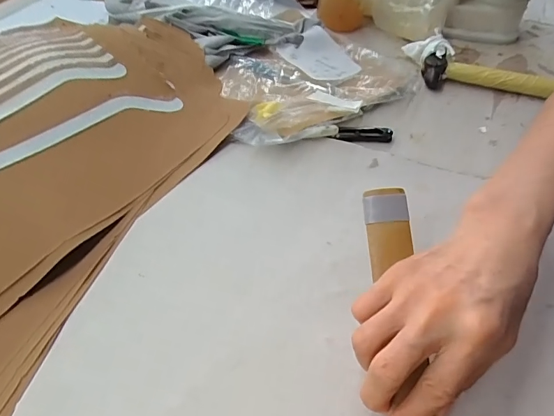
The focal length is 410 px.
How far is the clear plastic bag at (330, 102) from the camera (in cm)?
48.1
